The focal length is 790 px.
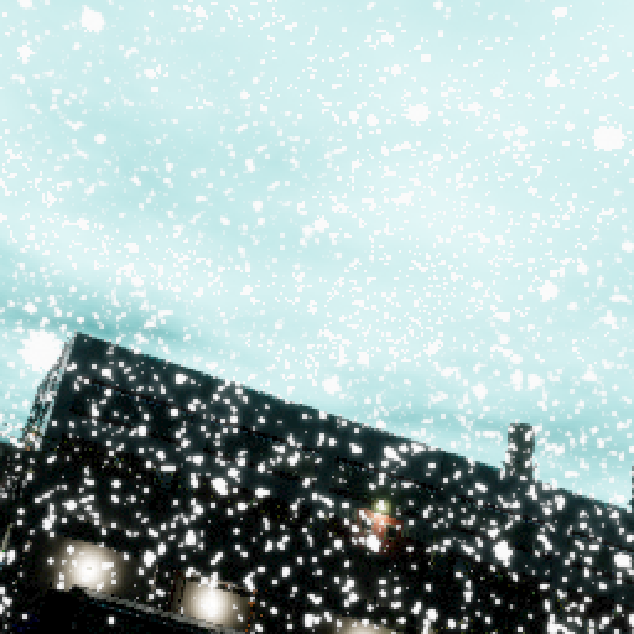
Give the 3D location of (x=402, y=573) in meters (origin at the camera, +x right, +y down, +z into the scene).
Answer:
(4.22, 14.24, 50.30)

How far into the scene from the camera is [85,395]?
44.9 m

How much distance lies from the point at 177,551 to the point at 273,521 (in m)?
6.33

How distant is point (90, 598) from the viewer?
1586cm

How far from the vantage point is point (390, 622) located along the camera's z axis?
48.2 meters

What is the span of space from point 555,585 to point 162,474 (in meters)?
26.2

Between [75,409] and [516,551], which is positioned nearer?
[75,409]

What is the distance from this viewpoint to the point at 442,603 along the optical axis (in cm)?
5104

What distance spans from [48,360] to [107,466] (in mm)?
43706

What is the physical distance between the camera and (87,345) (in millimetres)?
45163

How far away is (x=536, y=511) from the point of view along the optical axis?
55299mm

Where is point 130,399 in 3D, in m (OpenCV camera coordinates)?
(-11.13, 4.60, 45.95)

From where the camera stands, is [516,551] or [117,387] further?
[516,551]

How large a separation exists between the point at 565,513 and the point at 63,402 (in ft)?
106

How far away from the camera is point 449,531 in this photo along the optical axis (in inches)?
2057

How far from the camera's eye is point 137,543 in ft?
142

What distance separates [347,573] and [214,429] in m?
11.0

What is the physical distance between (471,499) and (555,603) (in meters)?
6.74

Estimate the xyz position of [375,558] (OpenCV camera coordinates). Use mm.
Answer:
(2502, 12527, 46579)

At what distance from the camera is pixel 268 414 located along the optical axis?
161 ft
